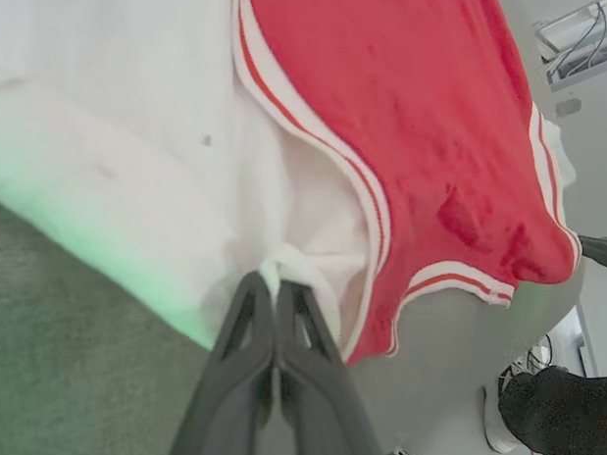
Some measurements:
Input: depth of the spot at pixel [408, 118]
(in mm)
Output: 234 mm or so.
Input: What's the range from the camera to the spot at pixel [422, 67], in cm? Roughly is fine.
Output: Maybe 26 cm.
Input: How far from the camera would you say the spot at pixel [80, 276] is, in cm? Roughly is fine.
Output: It's about 12 cm away.
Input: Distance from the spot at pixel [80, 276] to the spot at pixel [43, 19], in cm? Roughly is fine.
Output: That's roughly 7 cm.
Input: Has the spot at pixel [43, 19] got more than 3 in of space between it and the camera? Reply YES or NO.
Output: YES.
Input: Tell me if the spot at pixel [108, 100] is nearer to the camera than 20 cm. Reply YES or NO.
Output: YES.
